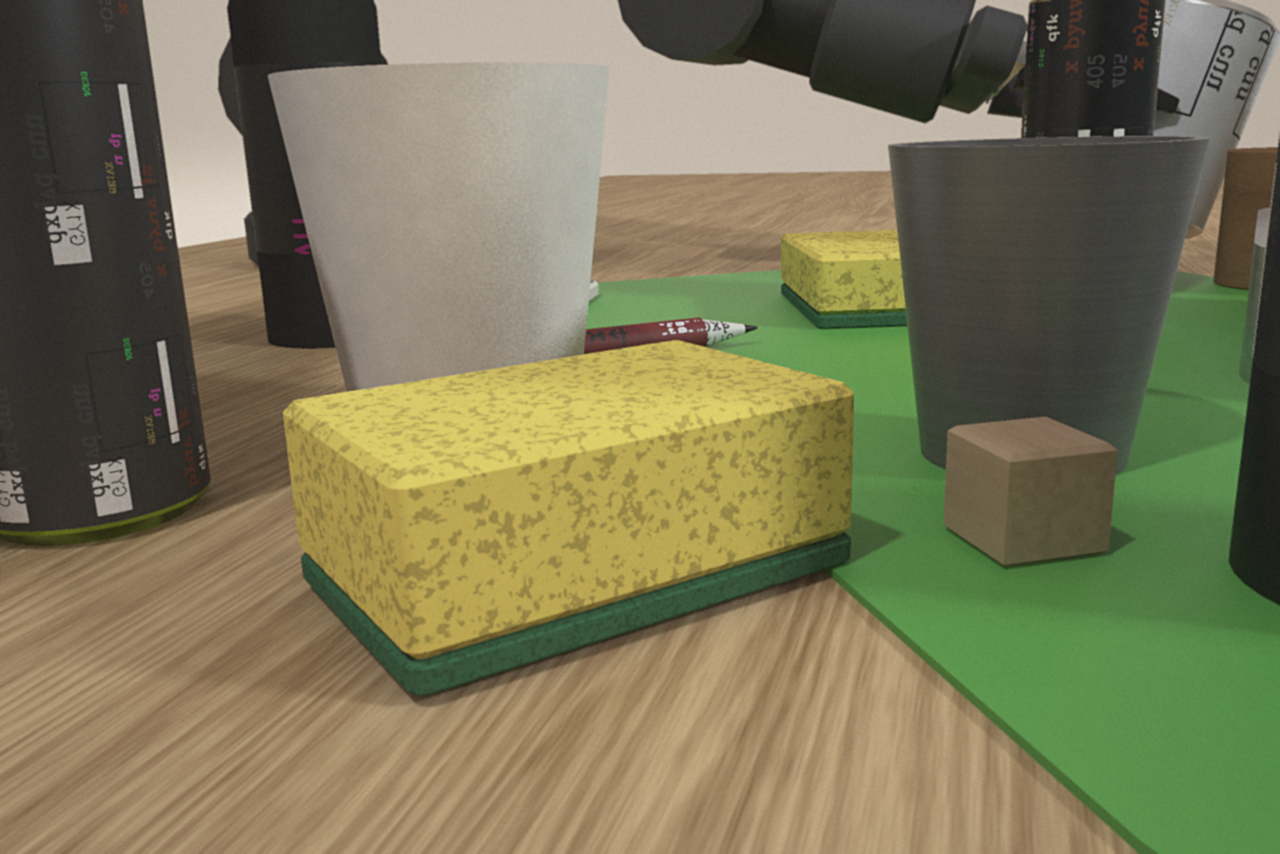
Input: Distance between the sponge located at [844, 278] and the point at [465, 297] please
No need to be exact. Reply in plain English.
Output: ~22 centimeters
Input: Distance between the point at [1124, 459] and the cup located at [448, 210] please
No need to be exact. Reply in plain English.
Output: ~18 centimeters
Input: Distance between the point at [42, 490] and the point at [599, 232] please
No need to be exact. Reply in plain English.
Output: ~71 centimeters
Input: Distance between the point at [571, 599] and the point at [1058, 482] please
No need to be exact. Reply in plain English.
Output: ~10 centimeters
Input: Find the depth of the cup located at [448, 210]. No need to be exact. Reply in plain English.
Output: 27 centimeters from the camera.
